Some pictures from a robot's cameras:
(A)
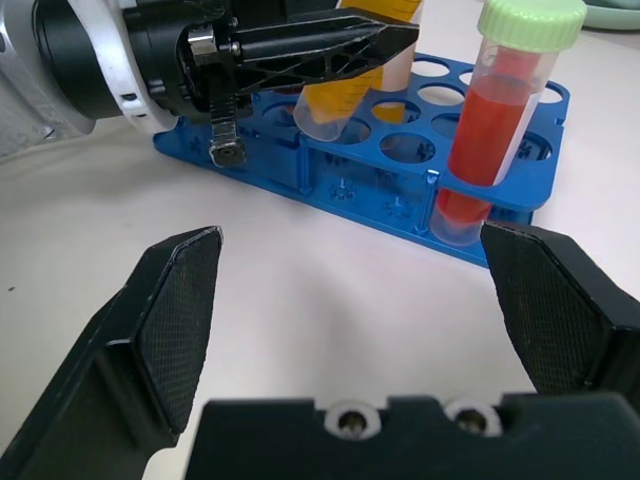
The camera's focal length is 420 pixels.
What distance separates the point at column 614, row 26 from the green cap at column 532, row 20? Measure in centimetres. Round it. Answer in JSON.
{"answer_cm": 39}
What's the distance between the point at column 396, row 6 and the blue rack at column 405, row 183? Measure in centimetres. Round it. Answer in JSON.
{"answer_cm": 8}
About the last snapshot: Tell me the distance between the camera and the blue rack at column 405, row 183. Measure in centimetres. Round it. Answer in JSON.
{"answer_cm": 21}
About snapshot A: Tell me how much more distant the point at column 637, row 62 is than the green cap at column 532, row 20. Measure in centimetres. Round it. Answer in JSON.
{"answer_cm": 25}
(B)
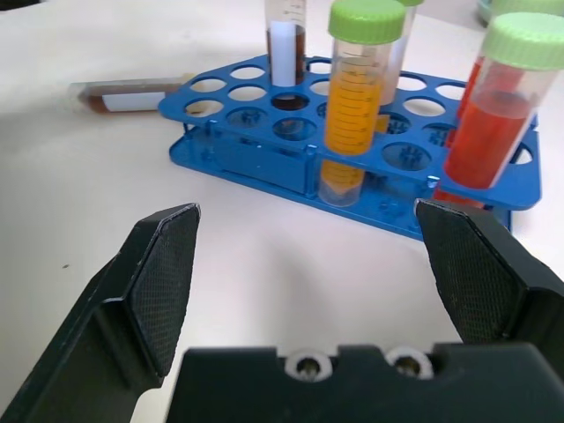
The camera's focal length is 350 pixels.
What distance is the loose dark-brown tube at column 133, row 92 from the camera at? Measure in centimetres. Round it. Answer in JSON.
{"answer_cm": 31}
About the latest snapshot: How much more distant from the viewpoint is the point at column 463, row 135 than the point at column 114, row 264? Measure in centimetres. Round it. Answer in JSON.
{"answer_cm": 10}
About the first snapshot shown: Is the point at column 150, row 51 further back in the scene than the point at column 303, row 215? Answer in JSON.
{"answer": false}
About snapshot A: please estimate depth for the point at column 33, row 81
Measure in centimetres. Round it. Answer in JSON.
{"answer_cm": 14}
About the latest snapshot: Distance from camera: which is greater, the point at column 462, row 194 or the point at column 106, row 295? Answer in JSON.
{"answer": "point at column 462, row 194"}
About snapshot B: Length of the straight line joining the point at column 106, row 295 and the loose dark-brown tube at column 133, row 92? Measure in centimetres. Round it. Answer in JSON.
{"answer_cm": 29}
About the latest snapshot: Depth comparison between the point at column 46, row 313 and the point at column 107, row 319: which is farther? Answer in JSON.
{"answer": "point at column 46, row 313"}
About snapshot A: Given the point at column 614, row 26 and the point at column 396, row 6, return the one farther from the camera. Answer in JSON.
{"answer": "point at column 614, row 26"}
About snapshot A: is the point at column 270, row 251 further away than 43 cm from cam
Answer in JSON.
{"answer": false}
